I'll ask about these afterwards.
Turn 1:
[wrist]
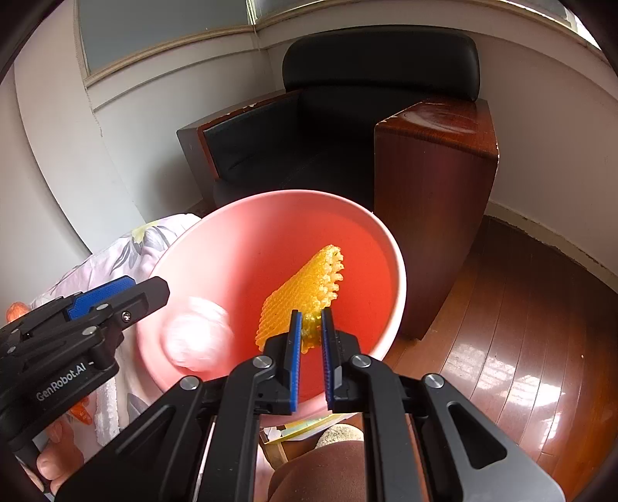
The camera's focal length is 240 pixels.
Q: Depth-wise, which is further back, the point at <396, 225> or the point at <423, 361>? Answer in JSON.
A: {"value": "point at <423, 361>"}
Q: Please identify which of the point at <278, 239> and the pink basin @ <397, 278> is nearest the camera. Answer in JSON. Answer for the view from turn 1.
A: {"value": "pink basin @ <397, 278>"}
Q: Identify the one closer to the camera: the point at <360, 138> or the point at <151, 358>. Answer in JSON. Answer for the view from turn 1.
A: {"value": "point at <151, 358>"}
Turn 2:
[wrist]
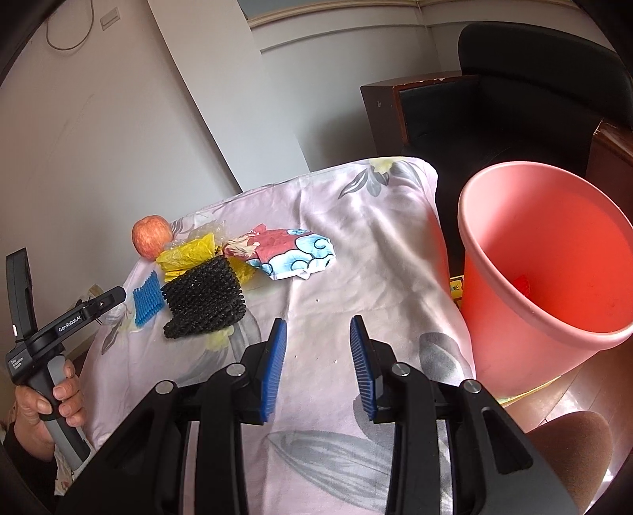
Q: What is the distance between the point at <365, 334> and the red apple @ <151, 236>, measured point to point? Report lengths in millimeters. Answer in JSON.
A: {"value_mm": 400}
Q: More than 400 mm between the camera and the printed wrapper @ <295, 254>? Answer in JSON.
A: {"value": false}
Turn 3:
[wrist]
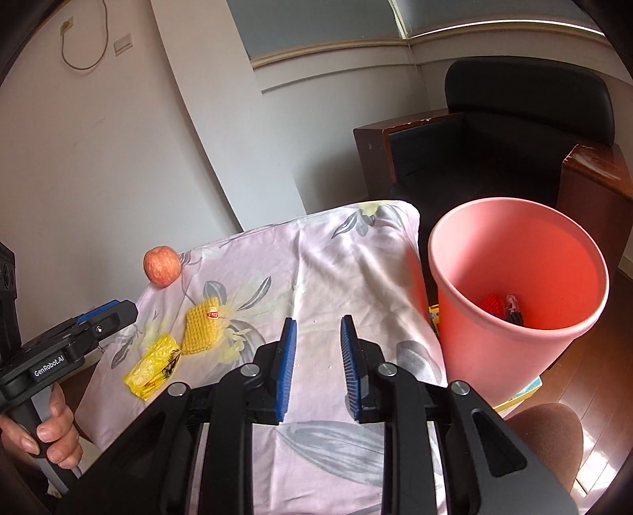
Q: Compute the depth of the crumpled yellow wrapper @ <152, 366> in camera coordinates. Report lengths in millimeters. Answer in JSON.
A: {"value_mm": 221}
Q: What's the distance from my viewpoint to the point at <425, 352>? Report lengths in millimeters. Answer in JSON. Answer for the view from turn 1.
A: {"value_mm": 556}
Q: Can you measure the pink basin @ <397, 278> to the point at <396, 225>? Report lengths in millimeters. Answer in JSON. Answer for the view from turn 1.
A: {"value_mm": 257}
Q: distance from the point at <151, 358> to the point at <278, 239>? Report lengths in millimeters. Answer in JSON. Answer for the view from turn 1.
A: {"value_mm": 189}
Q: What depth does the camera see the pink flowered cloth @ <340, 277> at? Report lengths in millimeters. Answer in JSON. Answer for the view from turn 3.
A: {"value_mm": 292}
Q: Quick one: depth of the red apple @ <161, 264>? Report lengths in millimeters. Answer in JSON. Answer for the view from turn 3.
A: {"value_mm": 393}
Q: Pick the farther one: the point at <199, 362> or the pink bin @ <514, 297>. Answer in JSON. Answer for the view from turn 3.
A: {"value": "pink bin @ <514, 297>"}
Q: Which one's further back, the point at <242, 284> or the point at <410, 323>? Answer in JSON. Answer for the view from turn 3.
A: {"value": "point at <242, 284>"}
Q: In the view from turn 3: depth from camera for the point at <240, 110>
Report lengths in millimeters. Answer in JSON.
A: {"value_mm": 728}
